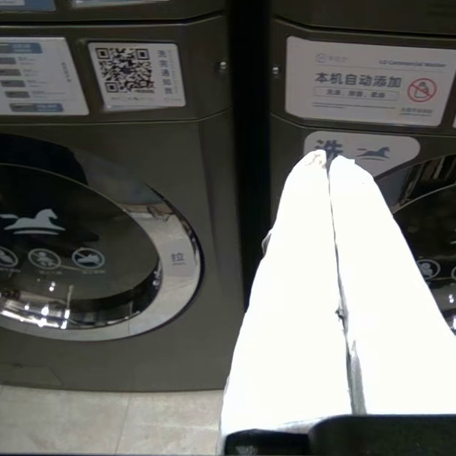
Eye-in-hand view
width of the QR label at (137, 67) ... 9.7 cm
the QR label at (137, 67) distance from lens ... 56.9 cm
